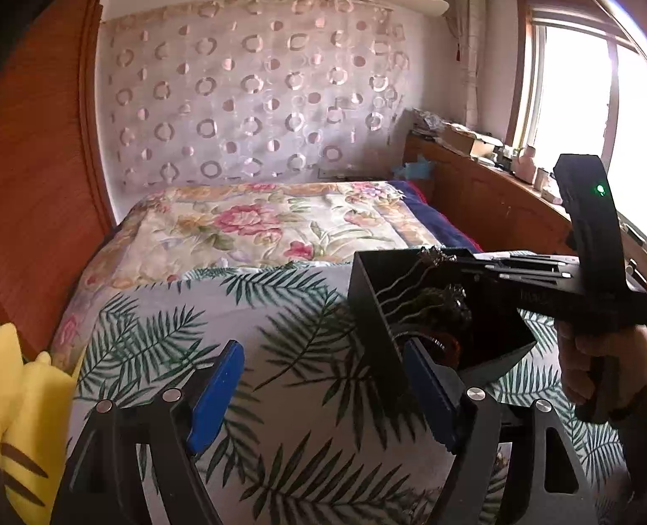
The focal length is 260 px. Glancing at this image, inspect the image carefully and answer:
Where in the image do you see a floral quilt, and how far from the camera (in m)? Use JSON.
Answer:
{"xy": [257, 225], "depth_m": 0.928}

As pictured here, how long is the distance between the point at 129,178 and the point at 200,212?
120.6 cm

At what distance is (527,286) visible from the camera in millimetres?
111

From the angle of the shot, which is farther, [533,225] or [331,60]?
[331,60]

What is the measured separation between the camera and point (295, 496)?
0.362 ft

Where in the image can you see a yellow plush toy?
(19,392)

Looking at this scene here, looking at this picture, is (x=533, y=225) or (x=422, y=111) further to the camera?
(x=422, y=111)

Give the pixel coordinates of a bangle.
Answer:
(433, 345)

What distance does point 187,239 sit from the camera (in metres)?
0.821

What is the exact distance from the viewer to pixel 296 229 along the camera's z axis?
3.045 ft

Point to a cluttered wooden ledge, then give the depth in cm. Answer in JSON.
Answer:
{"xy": [492, 187], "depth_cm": 126.0}

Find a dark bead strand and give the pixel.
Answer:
[437,305]

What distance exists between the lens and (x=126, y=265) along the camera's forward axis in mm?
617

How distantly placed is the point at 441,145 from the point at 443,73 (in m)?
0.807

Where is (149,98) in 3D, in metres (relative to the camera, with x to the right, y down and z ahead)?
(-1.224, -1.184, 1.228)

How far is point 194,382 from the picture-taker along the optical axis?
0.253 ft

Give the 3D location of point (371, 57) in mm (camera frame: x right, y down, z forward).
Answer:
(359, -1560, 1476)

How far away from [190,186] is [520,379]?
139.0cm

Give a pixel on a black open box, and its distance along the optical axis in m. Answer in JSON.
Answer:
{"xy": [375, 308], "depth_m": 0.175}

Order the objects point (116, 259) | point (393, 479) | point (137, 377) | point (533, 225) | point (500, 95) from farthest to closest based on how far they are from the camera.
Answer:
point (500, 95), point (533, 225), point (116, 259), point (137, 377), point (393, 479)

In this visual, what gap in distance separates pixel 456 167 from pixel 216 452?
187.5 centimetres

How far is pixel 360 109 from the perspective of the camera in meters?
1.728

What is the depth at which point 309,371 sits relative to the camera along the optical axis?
7.43 inches
